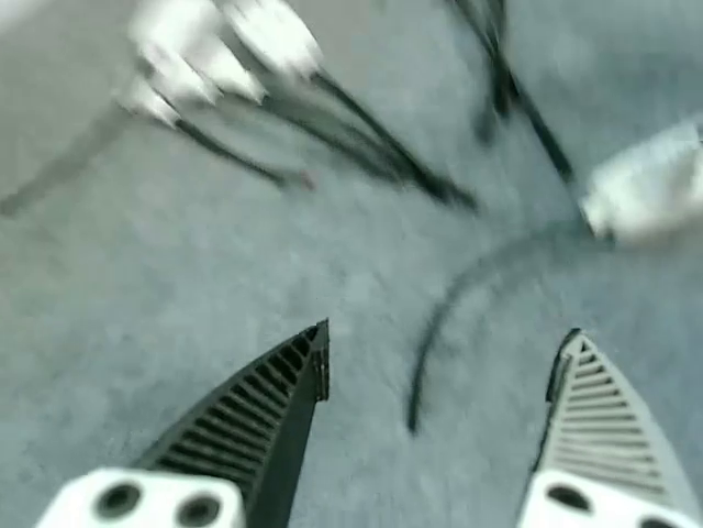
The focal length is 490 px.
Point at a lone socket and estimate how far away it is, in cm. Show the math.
Position in the image: (649, 194)
Endpoints: (633, 145), (674, 230)
Span in the image = √((674 - 633)² + (230 - 145)²) = 94 px
True span ≈ 3.9 cm
Depth = focal length × true span / span in the image = 490 × 3.9 / 94 = 20.3 cm
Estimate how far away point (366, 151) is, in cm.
24.1
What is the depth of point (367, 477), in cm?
21.1
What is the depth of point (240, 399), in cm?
10.0
